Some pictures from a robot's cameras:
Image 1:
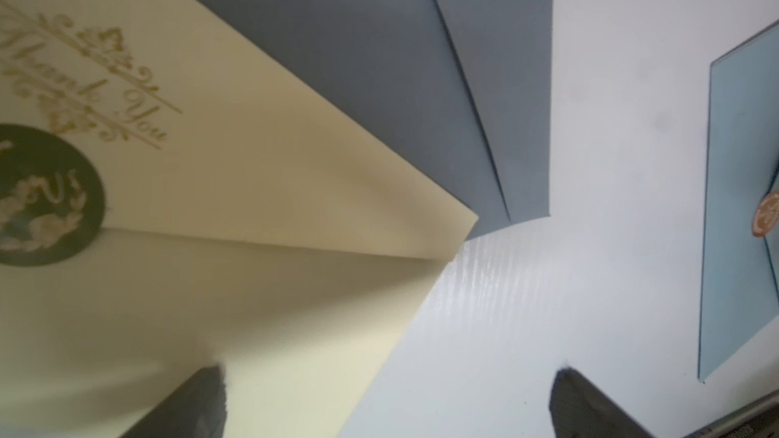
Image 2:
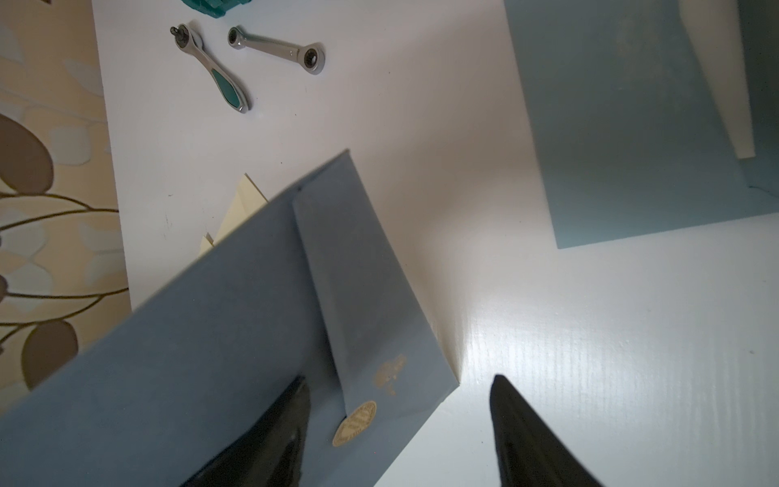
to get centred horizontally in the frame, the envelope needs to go right.
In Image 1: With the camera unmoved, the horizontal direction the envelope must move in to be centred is left.
